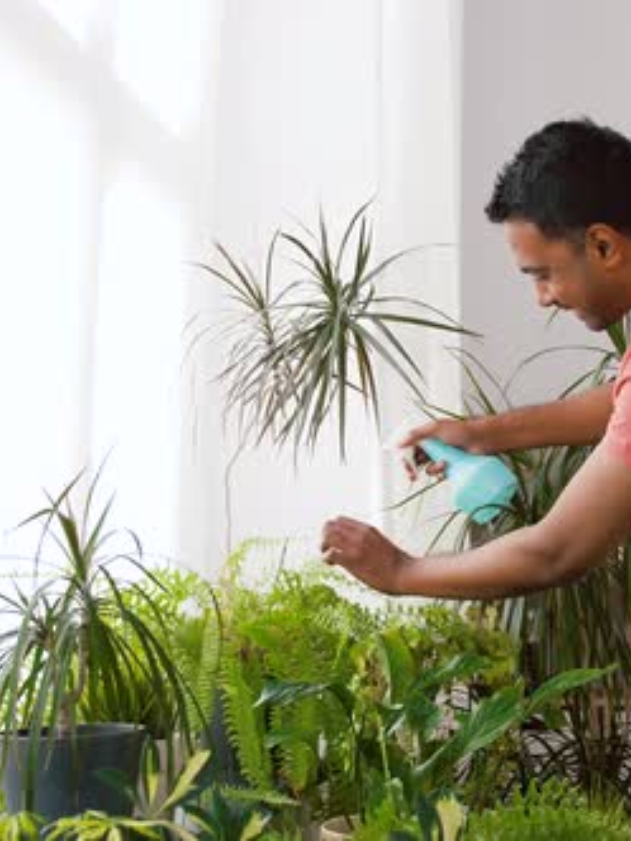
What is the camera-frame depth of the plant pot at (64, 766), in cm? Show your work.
Opposite edges: (0, 777), (141, 765)
Physical span parallel to the image plane ≈ 15.7 cm
Span in the image = √((141 - 0)² + (777 - 765)²) = 142 px
Focal length ≈ 1470 px
Depth = focal length × physical span / span in the image = 1470 × 15.7 / 142 = 162.5 cm
